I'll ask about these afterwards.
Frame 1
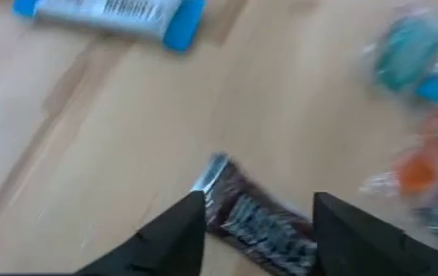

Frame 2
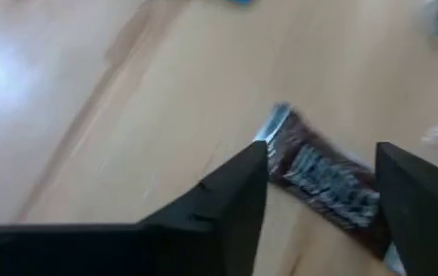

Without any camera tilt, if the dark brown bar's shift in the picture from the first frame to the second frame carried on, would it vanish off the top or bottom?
top
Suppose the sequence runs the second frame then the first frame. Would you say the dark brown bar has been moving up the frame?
no
